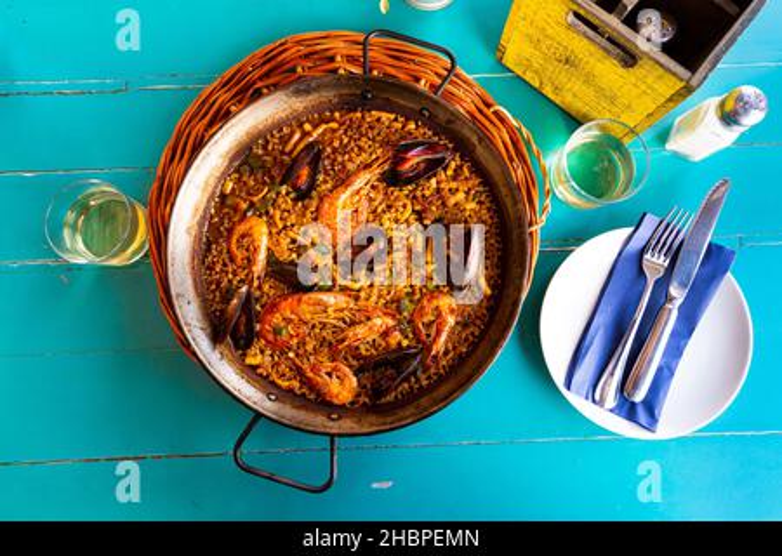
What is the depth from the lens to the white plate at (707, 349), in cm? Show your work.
Edge pixels: (538, 333), (753, 333)
Real size parallel to the image plane ≈ 20.1 cm
Size in the image = 753 − 538 = 215 px
Focal length ≈ 830 px
Depth = focal length × real size / size in the image = 830 × 20.1 / 215 = 77.6 cm
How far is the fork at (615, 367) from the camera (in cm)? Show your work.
Edge pixels: (677, 209), (597, 405)
Real size parallel to the image plane ≈ 19.8 cm
Size in the image = √((677 − 597)² + (405 − 209)²) = 212 px
Depth = focal length × real size / size in the image = 830 × 19.8 / 212 = 77.5 cm
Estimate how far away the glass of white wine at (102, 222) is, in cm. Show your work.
Edge pixels: (45, 222), (147, 223)
Real size parallel to the image plane ≈ 9.9 cm
Size in the image = √((147 − 45)² + (223 − 222)²) = 102 px
Depth = focal length × real size / size in the image = 830 × 9.9 / 102 = 80.6 cm
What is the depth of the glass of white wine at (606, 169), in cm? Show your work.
Edge pixels: (550, 164), (649, 164)
Real size parallel to the image plane ≈ 9.7 cm
Size in the image = 649 − 550 = 99 px
Depth = focal length × real size / size in the image = 830 × 9.7 / 99 = 81.3 cm
